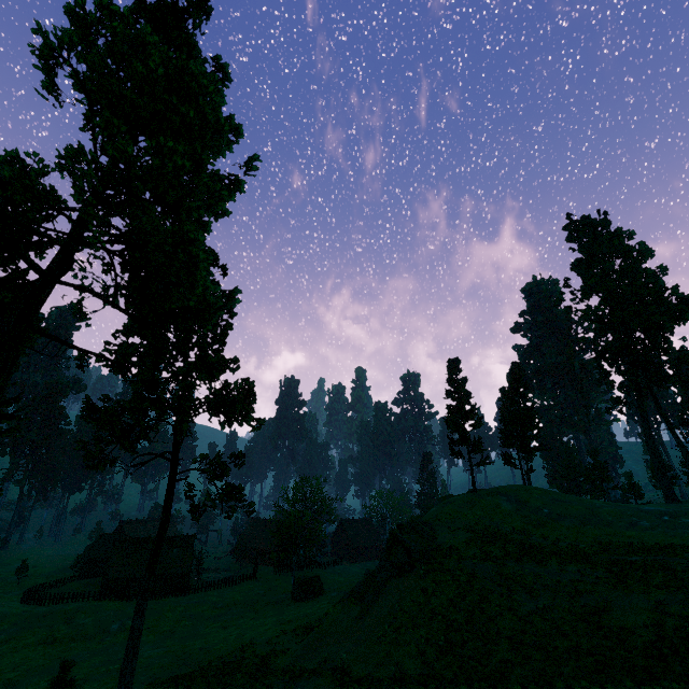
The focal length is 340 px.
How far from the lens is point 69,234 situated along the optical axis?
54.9ft

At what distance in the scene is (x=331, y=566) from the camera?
6869 cm

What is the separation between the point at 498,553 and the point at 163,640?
3551 centimetres

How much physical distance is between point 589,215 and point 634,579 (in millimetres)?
54073

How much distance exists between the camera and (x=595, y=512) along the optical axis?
34.3 metres

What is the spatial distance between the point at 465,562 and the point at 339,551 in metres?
62.3

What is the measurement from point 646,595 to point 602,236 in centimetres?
4983

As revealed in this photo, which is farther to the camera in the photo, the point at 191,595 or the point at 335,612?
the point at 191,595

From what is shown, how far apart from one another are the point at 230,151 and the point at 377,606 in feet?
110

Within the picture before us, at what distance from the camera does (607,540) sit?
2914 centimetres

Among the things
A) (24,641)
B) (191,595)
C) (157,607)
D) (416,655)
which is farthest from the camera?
(191,595)

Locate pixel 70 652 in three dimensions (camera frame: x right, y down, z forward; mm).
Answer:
(-25798, 29042, 32438)

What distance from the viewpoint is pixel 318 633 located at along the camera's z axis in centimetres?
2575

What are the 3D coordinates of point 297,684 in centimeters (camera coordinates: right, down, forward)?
(-275, 1997, 2025)

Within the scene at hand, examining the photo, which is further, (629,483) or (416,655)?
(629,483)

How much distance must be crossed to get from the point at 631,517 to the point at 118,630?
5372cm

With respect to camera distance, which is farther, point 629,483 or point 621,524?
point 629,483

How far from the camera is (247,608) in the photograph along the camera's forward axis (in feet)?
140

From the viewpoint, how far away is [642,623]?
16625 mm

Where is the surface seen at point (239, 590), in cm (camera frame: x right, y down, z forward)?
(-1550, 3633, 5088)

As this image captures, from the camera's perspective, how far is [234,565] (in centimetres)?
7131

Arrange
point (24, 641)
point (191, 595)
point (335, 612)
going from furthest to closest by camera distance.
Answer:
point (191, 595) → point (24, 641) → point (335, 612)

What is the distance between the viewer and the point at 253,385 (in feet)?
79.4
